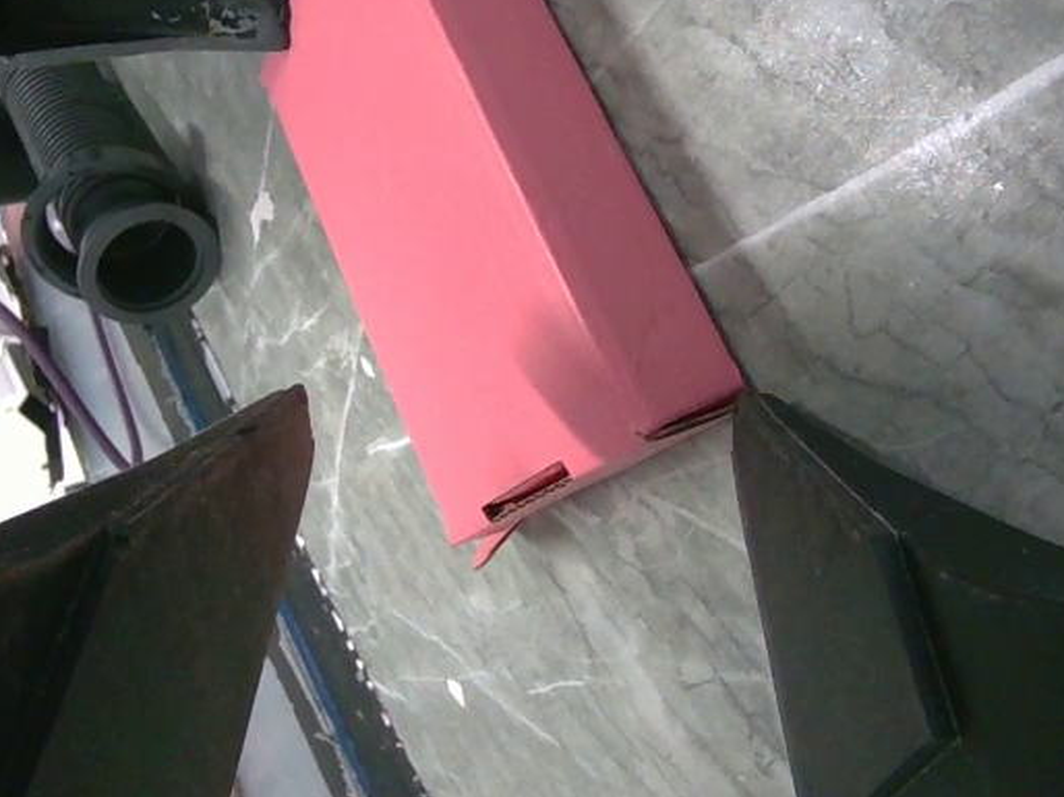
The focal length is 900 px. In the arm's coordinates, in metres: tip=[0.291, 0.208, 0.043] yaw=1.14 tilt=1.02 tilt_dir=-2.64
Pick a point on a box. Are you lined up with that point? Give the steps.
Box: pixel (557, 365)
Where the gripper would land, going straight down: (562, 397)
Gap right in the image ≈ -0.002 m
Gap up in the image ≈ 0.006 m
Image right, in the arm's axes = (cos(yaw), sin(yaw)) = (cos(1.14), sin(1.14)) = (0.418, 0.909)
Image up, in the arm's axes = (-sin(yaw), cos(yaw)) = (-0.909, 0.418)
Move = gap right × image right + gap up × image up = -0.002 × (0.418, 0.909) + 0.006 × (-0.909, 0.418) = (-0.006, 0.001) m
Goal = tip + move = (0.291, 0.208) + (-0.006, 0.001) = (0.285, 0.209) m
Distance to move = √((-0.006)² + 0.001²) = 0.006 m
Lined up (within 0.02 m)? 0.006 < 0.02, so yes
